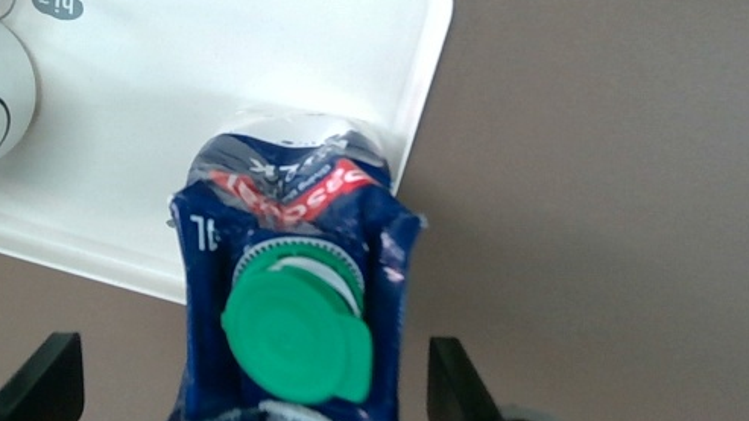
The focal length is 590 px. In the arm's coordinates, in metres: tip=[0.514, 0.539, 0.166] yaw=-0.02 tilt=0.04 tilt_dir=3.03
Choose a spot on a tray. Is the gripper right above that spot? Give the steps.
Tray: pixel (176, 2)
Going straight down, the gripper lands at: (261, 351)
Error right in the picture ≈ -0.058 m
Error up in the picture ≈ 0.115 m
Picture right, in the arm's axes = (cos(yaw), sin(yaw)) = (cos(-0.02), sin(-0.02)) = (1.000, -0.020)
Picture up, in the arm's axes = (-sin(yaw), cos(yaw)) = (0.020, 1.000)
Move = error right × picture right + error up × picture up = -0.058 × (1.000, -0.020) + 0.115 × (0.020, 1.000) = (-0.056, 0.116) m
New position = tip + move = (0.514, 0.539) + (-0.056, 0.116) = (0.458, 0.655) m
Distance to move = √((-0.056)² + 0.116²) = 0.129 m
Lined up (within 0.02 m)? 0.129 ≥ 0.02, so no
